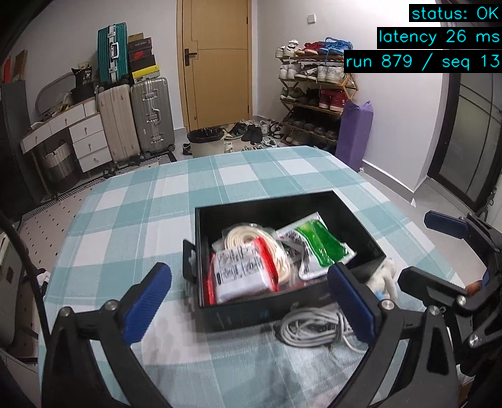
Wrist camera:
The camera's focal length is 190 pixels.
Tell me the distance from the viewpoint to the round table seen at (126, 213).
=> 31.6 centimetres
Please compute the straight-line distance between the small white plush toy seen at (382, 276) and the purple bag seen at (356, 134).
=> 123.2 centimetres
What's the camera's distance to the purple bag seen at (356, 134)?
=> 108.9 centimetres
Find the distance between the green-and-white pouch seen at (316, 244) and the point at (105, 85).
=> 192.7 centimetres
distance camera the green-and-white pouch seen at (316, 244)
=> 20.1 centimetres
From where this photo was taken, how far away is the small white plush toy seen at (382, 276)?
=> 16.2 centimetres
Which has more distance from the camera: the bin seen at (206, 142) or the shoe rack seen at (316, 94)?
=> the shoe rack
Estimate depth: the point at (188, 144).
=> 163.8 centimetres
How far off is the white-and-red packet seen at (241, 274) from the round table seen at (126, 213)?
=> 28.5 centimetres
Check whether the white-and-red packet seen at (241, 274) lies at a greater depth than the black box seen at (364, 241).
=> no
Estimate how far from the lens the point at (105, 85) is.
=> 105.2 centimetres
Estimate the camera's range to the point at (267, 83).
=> 200.7 centimetres
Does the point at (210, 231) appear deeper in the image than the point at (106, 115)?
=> no
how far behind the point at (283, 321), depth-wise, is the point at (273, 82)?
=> 175.5 centimetres
